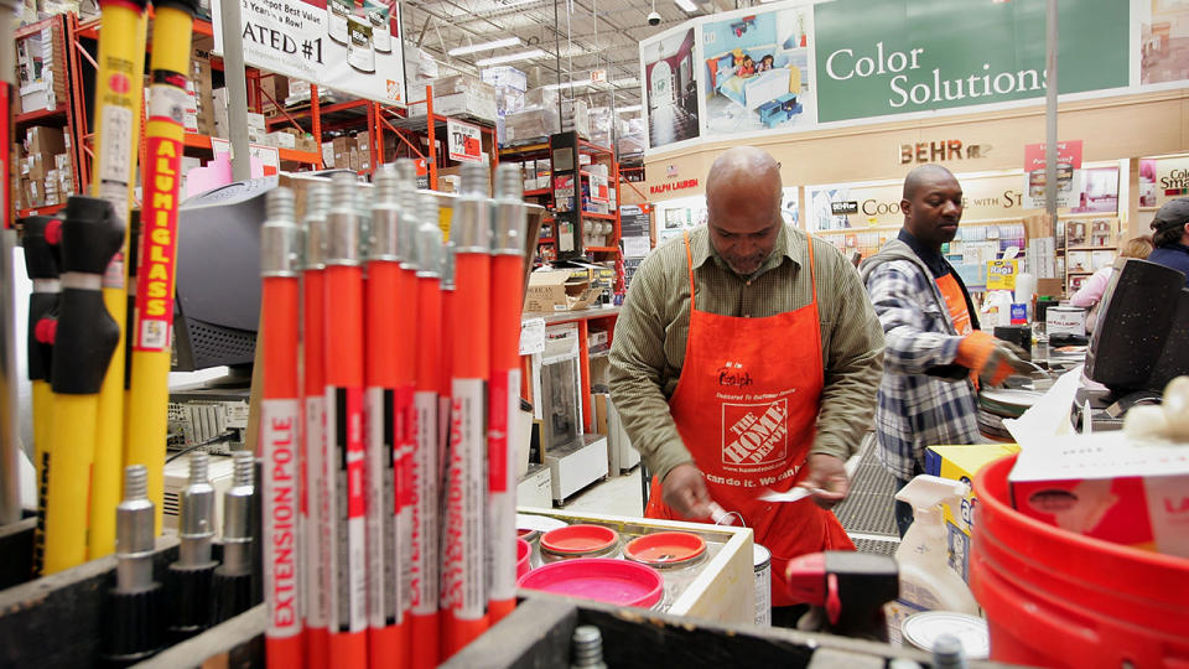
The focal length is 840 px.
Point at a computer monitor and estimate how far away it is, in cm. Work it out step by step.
Pixel: (218, 275)
Edges: (206, 367), (230, 183)
Span in the image = √((230 - 206)² + (367 - 183)²) = 186 px
True span ≈ 35.5 cm
Distance = focal length × true span / span in the image = 840 × 35.5 / 186 = 160.3 cm
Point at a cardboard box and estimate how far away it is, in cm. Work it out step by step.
Pixel: (965, 473)
Edges: (954, 570), (967, 445)
Span in the image = √((967 - 954)² + (570 - 445)²) = 126 px
True span ≈ 23.0 cm
Distance = focal length × true span / span in the image = 840 × 23.0 / 126 = 153.3 cm
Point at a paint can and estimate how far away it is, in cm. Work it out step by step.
Pixel: (762, 585)
Edges: (761, 545), (764, 626)
Span in the image = √((764 - 761)² + (626 - 545)²) = 81 px
True span ≈ 15.5 cm
Distance = focal length × true span / span in the image = 840 × 15.5 / 81 = 160.7 cm
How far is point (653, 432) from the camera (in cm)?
199.4
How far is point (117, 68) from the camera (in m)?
0.83
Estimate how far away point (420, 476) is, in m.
0.76
